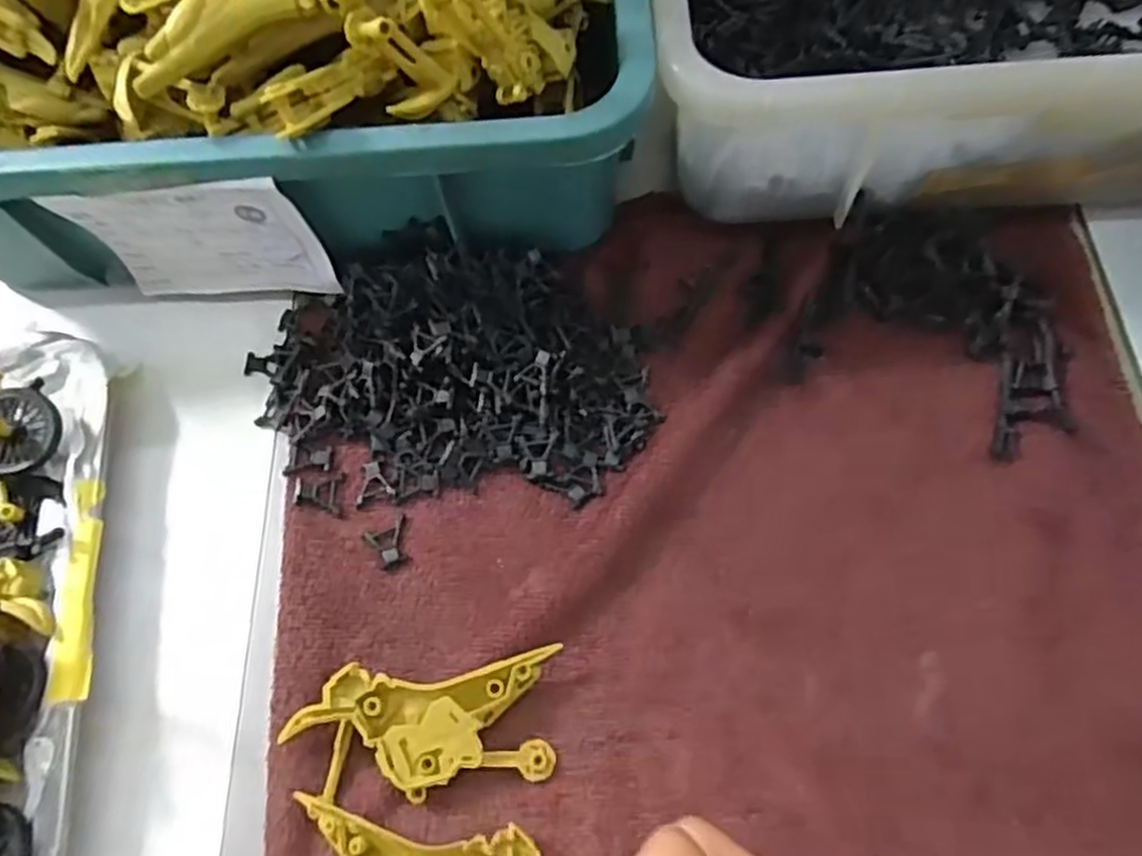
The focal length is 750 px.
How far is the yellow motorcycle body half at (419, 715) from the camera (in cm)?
29.3
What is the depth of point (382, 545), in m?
0.33
